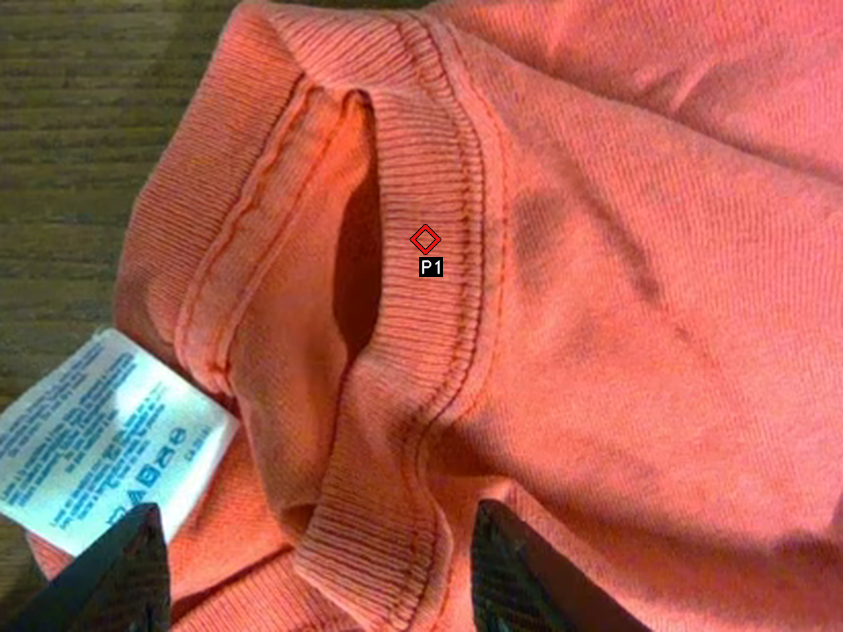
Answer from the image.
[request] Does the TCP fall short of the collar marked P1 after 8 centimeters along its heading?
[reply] no
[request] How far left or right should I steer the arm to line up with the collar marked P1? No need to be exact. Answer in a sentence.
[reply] It's 2 centimeters to the right.
